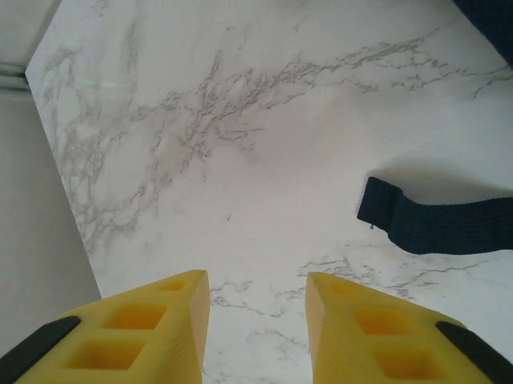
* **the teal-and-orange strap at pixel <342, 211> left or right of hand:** not visible
